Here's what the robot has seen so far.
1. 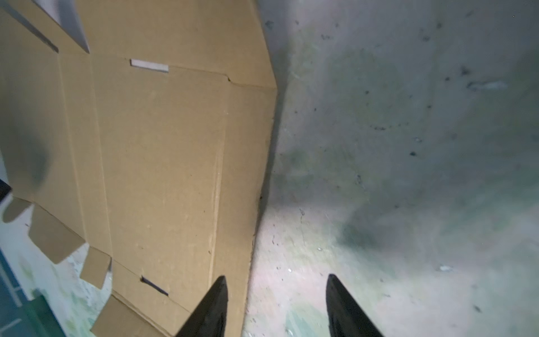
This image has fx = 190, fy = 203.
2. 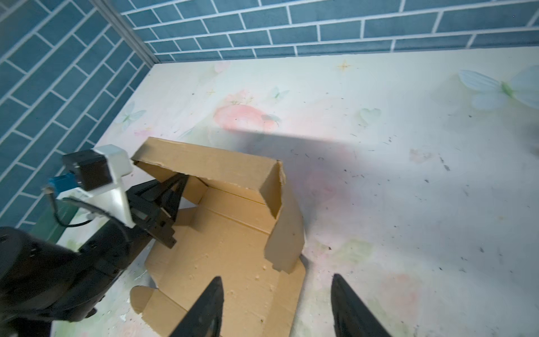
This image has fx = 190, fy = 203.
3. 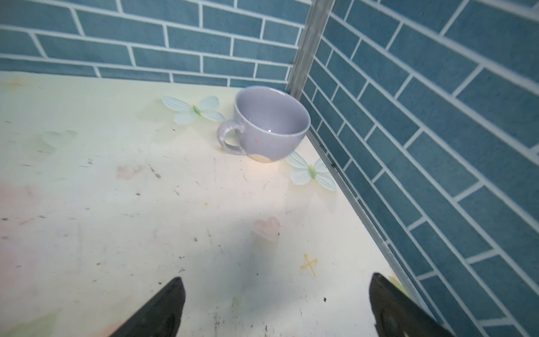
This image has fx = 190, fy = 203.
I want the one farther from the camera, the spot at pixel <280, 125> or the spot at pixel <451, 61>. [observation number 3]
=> spot at pixel <280, 125>
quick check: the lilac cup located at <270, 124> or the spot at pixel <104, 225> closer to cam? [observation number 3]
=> spot at pixel <104, 225>
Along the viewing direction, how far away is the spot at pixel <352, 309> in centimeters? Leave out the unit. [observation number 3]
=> 22.1
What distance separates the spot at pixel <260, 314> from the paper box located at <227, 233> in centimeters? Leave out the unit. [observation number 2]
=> 12.0
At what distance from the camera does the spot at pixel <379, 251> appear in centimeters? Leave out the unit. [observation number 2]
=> 24.8
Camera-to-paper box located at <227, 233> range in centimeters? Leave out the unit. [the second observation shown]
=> 31.8
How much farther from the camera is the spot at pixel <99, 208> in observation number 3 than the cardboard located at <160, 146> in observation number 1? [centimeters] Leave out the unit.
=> 6.3
